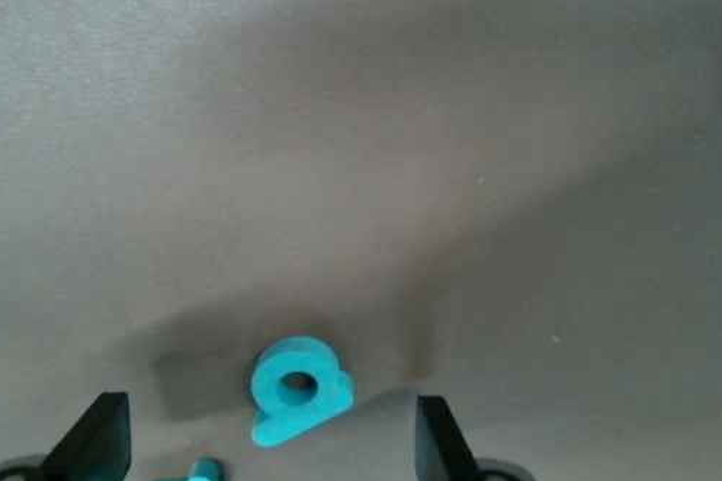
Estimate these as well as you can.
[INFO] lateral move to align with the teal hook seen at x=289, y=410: Right: 4 mm
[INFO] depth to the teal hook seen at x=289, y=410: 150 mm
